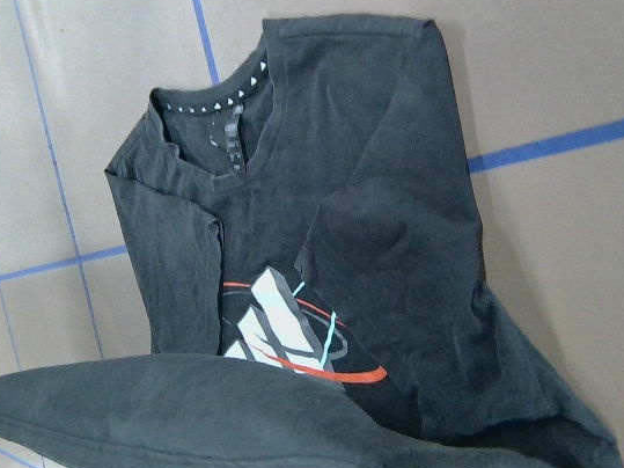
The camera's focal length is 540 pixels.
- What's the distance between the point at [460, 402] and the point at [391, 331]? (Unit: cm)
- Looks like 7.0 centimeters.
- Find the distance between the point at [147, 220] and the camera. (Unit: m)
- Close to 0.624 meters.
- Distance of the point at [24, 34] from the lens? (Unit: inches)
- I'd say 30.2 inches.
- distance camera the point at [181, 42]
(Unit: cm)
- 52.6 centimeters from the camera.
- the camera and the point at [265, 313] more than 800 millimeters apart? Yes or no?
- No
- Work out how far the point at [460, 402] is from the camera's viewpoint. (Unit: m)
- I'd say 0.375 meters.
